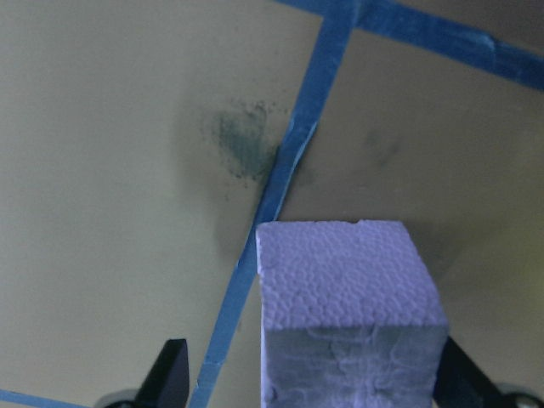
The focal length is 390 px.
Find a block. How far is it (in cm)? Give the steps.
Location: (354, 327)
Endpoints: (262, 314), (444, 314)
Apparent size = 444 - 262 = 182 px
Physical size: about 5.2 cm
Depth = focal length * physical size / apparent size = 390 * 5.2 / 182 = 11.1 cm
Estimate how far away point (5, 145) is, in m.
0.146
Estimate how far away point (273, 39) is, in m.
0.128
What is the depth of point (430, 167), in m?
0.150
